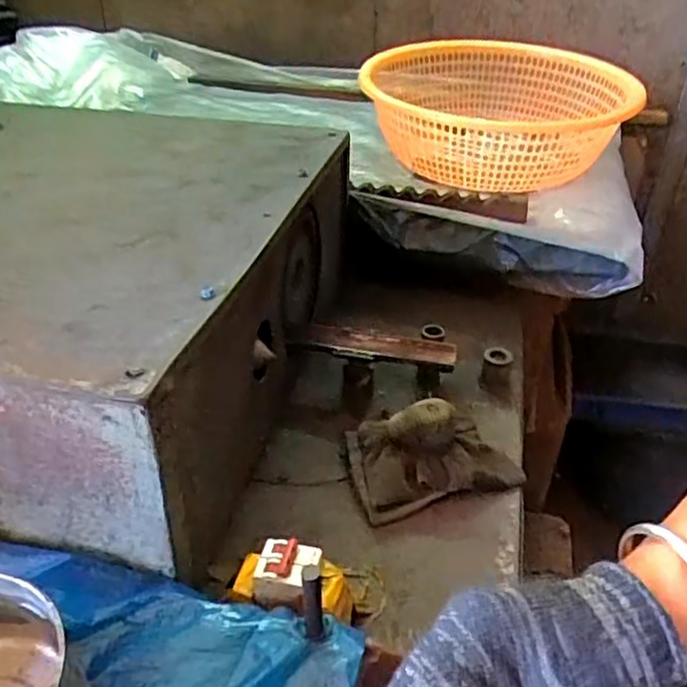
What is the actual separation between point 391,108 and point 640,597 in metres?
0.722

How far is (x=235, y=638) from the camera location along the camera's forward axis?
1.428 feet

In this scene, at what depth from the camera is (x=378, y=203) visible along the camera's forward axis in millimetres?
890

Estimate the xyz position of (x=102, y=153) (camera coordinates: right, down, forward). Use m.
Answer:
(-0.258, -0.203, 0.703)

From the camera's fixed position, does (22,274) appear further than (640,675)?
Yes

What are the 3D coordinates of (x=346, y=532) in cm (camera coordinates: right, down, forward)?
(0.3, 17.2, 60.1)

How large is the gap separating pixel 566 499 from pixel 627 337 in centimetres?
40.0

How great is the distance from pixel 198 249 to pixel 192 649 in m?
0.311

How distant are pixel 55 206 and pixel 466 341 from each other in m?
0.508

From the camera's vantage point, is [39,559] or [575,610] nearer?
[575,610]

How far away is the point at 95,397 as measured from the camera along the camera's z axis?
409 mm

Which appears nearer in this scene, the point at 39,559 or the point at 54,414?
the point at 54,414

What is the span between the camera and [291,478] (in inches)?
25.76

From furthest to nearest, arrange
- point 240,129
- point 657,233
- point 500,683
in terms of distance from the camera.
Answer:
point 657,233, point 240,129, point 500,683

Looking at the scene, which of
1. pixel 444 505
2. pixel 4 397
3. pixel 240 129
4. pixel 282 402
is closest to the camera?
pixel 4 397

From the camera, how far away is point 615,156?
0.994 m

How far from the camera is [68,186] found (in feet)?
2.111

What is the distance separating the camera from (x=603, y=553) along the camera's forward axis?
1.398 m

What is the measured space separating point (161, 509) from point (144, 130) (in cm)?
51.8

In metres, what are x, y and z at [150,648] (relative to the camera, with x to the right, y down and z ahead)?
(-0.126, 0.200, 0.430)

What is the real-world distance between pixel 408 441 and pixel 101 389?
31.5cm

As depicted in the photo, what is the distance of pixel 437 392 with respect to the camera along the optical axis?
79.0 centimetres

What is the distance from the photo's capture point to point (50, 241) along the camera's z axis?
567mm
